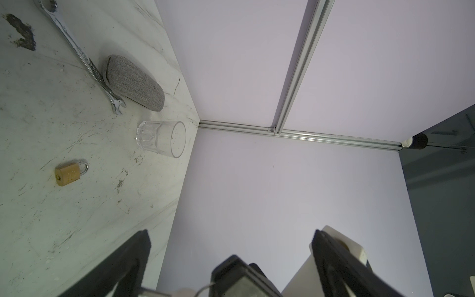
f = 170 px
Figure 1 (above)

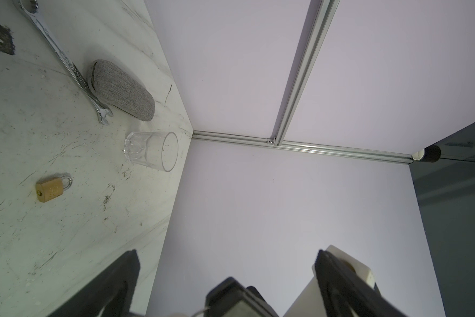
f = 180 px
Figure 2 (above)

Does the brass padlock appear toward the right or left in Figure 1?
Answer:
left
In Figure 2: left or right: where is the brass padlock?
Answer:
left
